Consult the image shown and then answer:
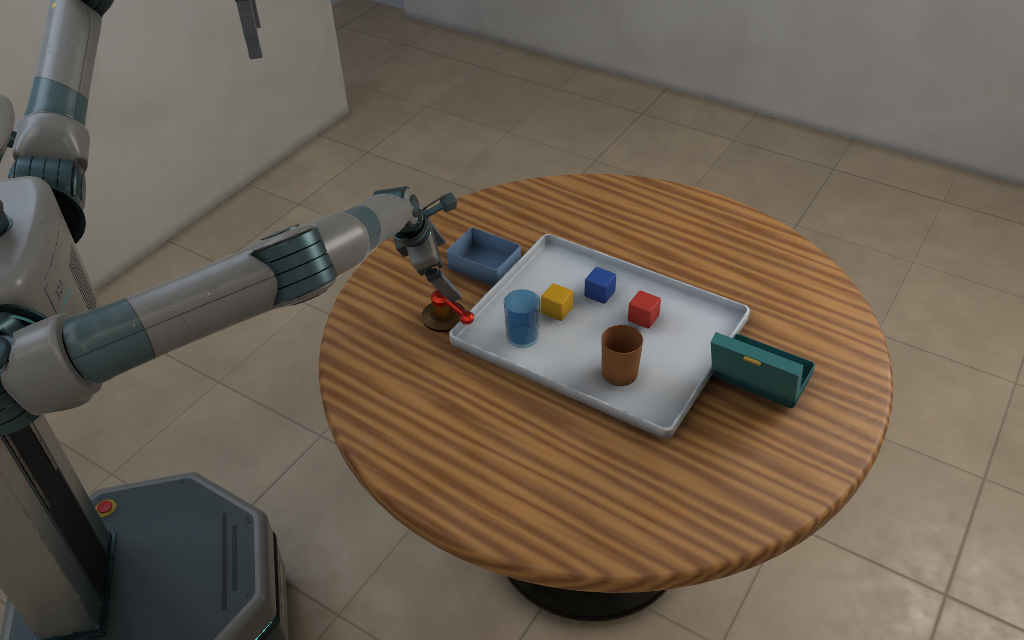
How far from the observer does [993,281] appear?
9.920 ft

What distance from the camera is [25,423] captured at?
1.27 metres

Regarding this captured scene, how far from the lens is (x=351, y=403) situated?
1.74m

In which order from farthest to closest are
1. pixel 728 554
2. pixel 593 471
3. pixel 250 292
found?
1. pixel 593 471
2. pixel 728 554
3. pixel 250 292

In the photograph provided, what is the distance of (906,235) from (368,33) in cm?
260.0

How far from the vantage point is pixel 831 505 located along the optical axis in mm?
1546

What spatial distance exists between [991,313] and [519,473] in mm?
1999

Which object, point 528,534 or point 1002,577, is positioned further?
point 1002,577

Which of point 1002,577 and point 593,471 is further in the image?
point 1002,577

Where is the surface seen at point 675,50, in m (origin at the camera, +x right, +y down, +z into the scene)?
(0.675, -1.112, 3.849)

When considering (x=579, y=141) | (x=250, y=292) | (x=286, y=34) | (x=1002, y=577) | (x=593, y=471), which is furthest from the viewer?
(x=579, y=141)

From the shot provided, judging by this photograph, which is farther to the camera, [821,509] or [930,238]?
[930,238]

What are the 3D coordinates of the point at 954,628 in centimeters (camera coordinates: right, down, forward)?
(102.0, 71.1, 214.9)

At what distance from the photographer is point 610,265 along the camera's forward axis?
6.551 feet

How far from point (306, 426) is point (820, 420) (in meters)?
1.50

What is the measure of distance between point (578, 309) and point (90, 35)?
3.458 ft

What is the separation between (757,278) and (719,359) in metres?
0.35

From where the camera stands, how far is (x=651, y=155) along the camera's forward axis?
11.832 ft

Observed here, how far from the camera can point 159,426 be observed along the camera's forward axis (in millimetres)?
2656

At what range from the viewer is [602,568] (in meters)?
1.47

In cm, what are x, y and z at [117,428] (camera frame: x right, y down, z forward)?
(-112.3, 30.9, 265.5)

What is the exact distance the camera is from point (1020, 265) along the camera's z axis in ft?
10.10

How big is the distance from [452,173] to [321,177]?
0.50 m
